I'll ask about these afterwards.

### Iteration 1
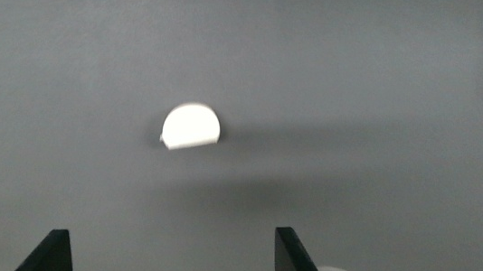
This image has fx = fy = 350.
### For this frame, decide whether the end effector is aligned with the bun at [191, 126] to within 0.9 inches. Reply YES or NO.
NO


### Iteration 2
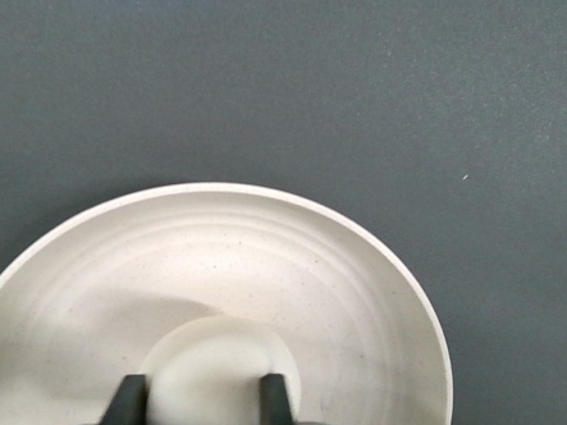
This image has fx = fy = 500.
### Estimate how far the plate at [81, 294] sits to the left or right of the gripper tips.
2.0 inches left


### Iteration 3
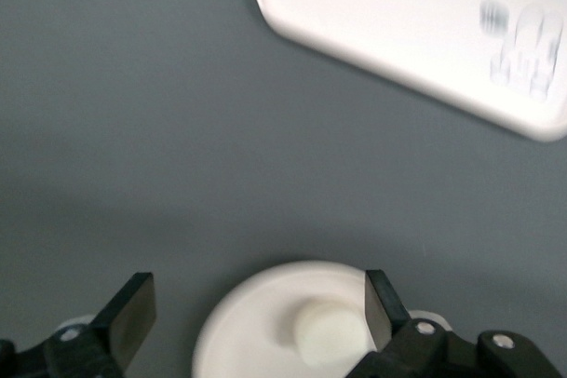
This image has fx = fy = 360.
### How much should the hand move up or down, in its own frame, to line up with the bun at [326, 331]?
4.1 inches down

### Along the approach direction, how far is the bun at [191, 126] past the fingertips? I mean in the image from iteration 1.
8.7 inches

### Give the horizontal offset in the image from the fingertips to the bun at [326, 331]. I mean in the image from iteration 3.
1.9 inches right

